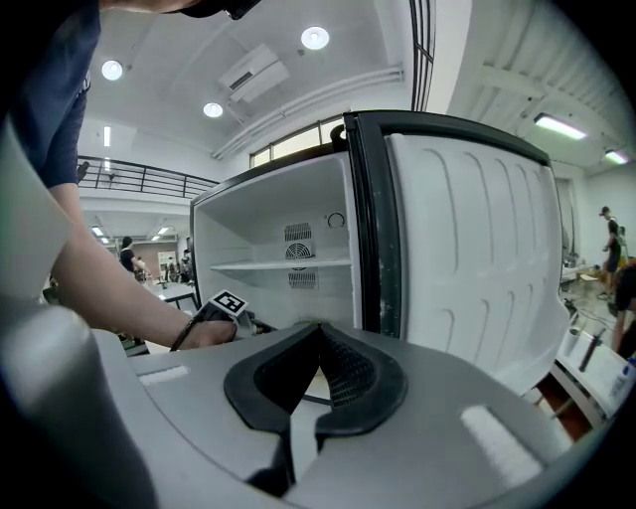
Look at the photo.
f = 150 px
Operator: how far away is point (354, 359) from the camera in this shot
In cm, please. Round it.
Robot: Approx. 7 centimetres
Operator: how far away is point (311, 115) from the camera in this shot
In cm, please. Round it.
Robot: Approx. 300 centimetres
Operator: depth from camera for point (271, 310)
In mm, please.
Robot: Approx. 488 millimetres
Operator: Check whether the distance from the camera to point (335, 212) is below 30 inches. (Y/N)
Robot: Y
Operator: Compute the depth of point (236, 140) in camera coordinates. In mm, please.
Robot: Approx. 3606 millimetres
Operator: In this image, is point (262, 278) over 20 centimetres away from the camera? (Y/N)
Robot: Y
